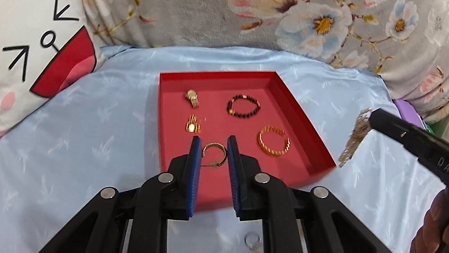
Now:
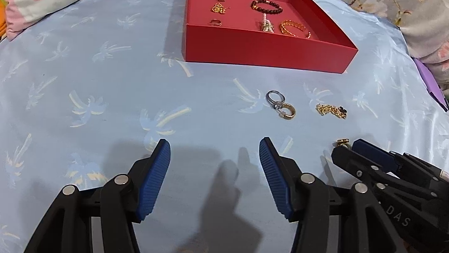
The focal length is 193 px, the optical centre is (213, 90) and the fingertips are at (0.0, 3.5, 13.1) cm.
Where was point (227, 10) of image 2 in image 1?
[202, 124]
